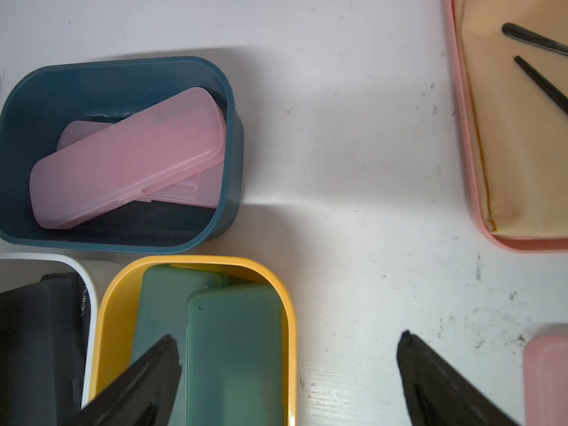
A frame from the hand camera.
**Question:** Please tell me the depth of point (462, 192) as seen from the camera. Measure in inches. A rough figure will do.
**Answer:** I'd say 9 in.

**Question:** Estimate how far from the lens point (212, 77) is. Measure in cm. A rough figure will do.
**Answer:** About 22 cm from the camera.

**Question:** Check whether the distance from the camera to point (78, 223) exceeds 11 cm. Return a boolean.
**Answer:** true

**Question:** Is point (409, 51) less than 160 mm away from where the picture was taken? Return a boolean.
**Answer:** false

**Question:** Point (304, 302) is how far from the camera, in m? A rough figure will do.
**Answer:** That's 0.24 m.

